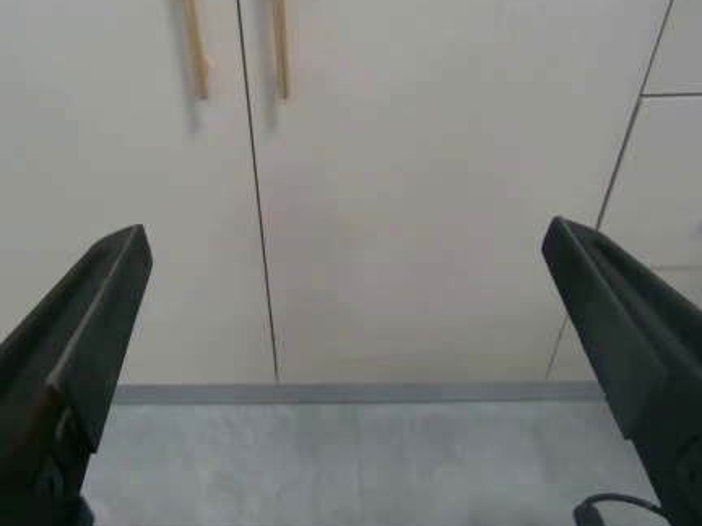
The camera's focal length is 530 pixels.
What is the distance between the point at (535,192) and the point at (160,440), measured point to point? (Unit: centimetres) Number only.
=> 66.5
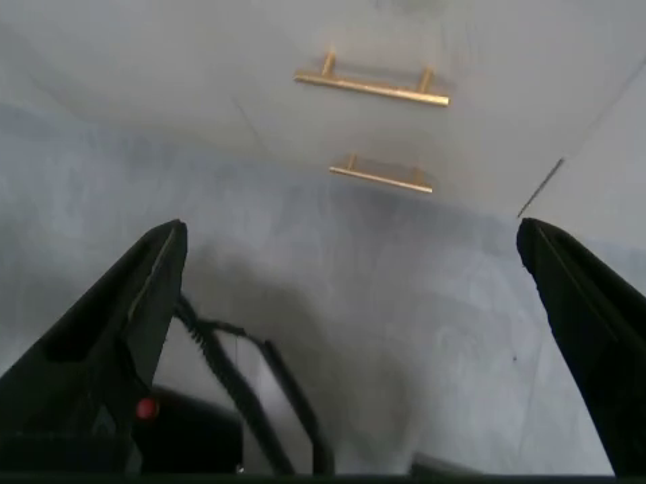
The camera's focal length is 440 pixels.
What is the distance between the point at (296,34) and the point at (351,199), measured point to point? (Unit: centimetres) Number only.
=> 43.4
